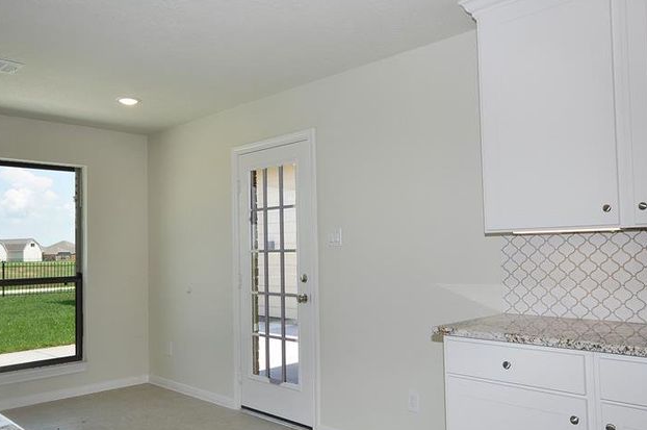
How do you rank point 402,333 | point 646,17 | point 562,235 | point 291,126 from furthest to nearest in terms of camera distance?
1. point 291,126
2. point 402,333
3. point 562,235
4. point 646,17

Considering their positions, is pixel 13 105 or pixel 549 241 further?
pixel 13 105

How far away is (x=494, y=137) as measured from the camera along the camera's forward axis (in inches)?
104

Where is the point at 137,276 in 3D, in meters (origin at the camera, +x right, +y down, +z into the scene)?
(-1.90, 0.63, 5.47)

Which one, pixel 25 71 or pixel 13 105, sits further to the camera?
pixel 13 105

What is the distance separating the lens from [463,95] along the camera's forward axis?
3141 mm

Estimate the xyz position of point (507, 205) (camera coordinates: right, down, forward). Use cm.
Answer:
(85, -4, 259)

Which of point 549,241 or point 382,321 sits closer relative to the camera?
point 549,241

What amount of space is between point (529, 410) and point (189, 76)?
2.89 metres

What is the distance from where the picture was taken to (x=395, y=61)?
3471 mm

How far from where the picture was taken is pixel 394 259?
3436 mm

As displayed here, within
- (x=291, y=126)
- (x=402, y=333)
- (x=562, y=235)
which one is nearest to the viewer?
(x=562, y=235)

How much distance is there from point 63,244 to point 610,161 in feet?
15.0

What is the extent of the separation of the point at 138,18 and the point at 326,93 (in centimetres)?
149

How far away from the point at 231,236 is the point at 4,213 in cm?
203

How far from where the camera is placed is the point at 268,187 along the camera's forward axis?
431 centimetres

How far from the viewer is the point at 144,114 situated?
472 centimetres

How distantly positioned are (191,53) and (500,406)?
2561 millimetres

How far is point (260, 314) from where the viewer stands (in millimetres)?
4350

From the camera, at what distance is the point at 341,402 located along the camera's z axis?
12.1 ft

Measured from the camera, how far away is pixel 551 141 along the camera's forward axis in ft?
8.07

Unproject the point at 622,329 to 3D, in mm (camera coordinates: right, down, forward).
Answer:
(1258, 483, 2359)

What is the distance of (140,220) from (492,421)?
420 centimetres
